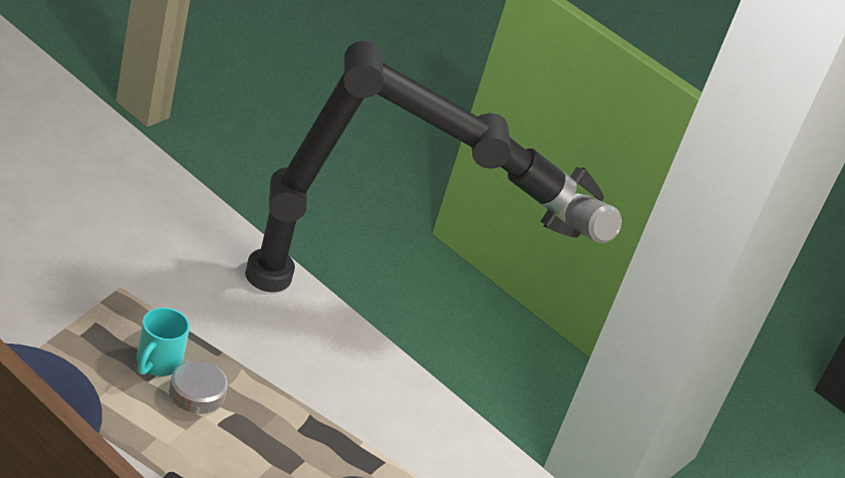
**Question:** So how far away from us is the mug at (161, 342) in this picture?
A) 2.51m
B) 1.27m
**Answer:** A) 2.51m

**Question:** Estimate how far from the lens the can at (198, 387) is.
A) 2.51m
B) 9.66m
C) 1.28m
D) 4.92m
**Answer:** A) 2.51m

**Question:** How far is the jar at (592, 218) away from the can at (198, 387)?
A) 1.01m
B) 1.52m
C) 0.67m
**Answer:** C) 0.67m

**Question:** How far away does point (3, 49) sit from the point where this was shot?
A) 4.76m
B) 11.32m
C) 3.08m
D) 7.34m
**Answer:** C) 3.08m

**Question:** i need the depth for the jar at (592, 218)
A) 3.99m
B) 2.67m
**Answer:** B) 2.67m

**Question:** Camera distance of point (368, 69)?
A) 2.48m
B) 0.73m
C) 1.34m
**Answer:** A) 2.48m

